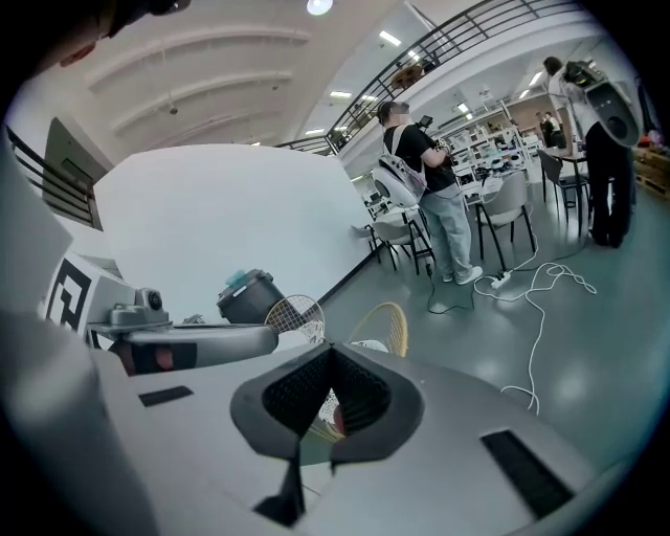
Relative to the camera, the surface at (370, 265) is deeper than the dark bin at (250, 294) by 4.1 feet.
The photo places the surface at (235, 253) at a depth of 6.1 feet.
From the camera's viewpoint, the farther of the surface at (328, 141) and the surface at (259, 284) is the surface at (328, 141).
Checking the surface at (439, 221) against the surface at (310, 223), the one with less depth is the surface at (439, 221).
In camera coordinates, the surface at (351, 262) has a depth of 9.5 feet.
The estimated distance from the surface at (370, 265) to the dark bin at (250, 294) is 6.4 feet.
